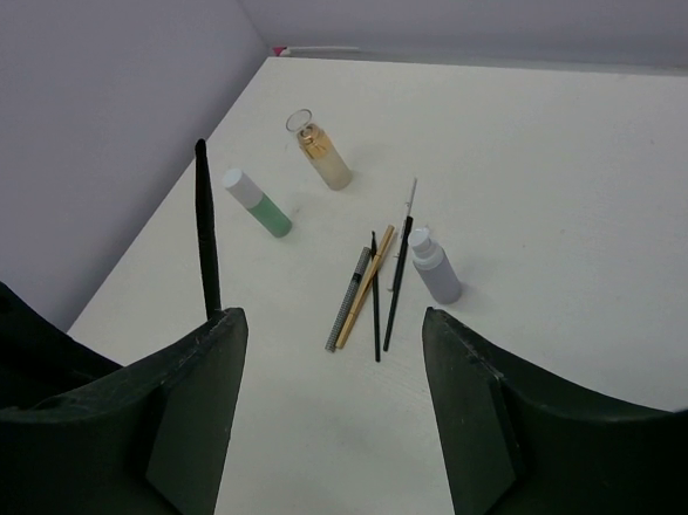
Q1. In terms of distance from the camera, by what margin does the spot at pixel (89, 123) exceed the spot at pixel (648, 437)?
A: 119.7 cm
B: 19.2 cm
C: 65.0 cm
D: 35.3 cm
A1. C

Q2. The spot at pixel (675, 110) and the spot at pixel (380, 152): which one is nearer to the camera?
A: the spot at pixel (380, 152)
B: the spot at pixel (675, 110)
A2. B

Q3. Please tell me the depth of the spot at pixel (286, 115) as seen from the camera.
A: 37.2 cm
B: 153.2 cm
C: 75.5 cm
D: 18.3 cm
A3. C

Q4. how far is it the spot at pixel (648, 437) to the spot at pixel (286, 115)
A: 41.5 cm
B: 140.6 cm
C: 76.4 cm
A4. C

